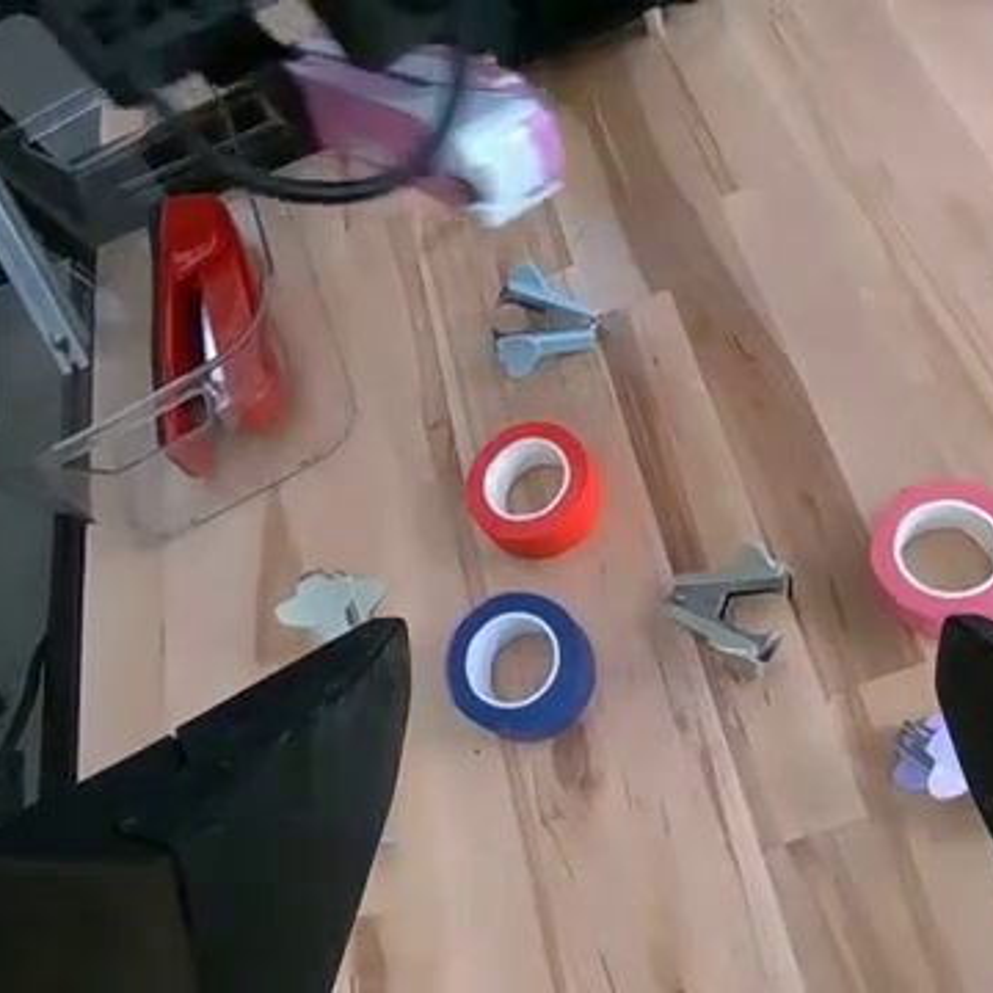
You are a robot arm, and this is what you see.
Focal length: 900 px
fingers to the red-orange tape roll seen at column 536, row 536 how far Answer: 0.308 metres
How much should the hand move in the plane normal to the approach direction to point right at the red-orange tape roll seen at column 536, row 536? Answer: left: 0.042 metres / down: 0.106 metres
